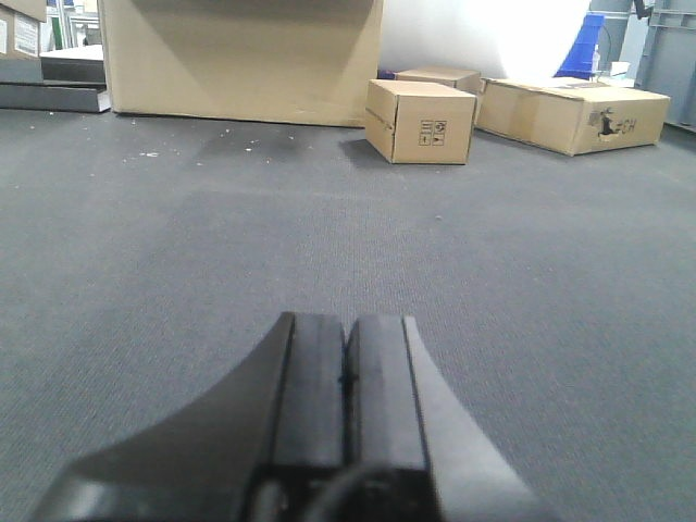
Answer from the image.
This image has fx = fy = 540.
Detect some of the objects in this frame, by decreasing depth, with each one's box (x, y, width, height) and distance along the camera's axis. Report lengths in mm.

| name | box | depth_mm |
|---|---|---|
| white plastic roll | [381, 0, 208, 78] | 1038 |
| small cardboard box | [396, 66, 85, 29] | 968 |
| large cardboard box | [99, 0, 284, 126] | 915 |
| small cardboard box | [476, 78, 194, 78] | 843 |
| small cardboard box | [365, 80, 111, 84] | 733 |

